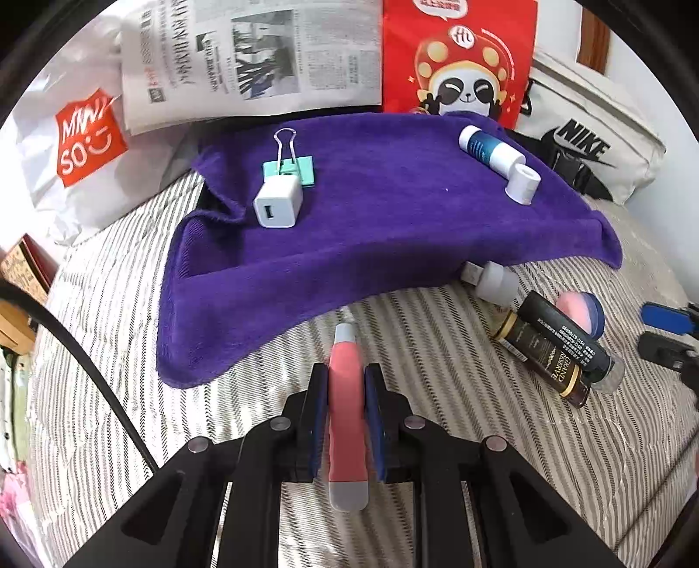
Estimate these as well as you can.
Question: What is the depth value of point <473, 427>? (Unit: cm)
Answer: 11.0 cm

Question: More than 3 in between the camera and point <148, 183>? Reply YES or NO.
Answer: YES

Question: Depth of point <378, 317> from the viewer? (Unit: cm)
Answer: 14.3 cm

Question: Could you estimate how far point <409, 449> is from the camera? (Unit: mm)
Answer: 70 mm

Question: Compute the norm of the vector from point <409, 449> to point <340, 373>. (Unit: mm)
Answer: 51 mm

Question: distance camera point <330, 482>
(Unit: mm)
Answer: 93 mm

